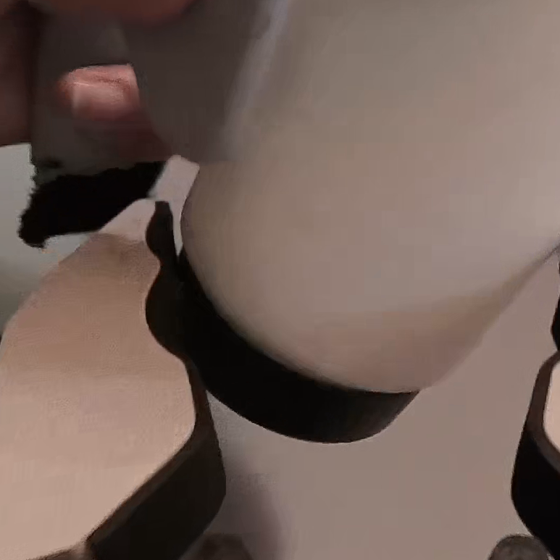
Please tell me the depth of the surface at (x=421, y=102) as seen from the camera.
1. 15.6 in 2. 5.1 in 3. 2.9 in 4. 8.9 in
3. 2.9 in
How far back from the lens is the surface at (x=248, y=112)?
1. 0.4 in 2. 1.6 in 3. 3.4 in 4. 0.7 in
3. 3.4 in
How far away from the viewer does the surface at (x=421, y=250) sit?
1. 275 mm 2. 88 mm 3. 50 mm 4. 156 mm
2. 88 mm
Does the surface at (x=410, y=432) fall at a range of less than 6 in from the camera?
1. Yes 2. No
2. No
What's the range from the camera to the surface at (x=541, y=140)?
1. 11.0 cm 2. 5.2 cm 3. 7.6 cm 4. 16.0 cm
3. 7.6 cm
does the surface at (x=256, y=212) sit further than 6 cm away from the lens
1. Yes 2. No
1. Yes
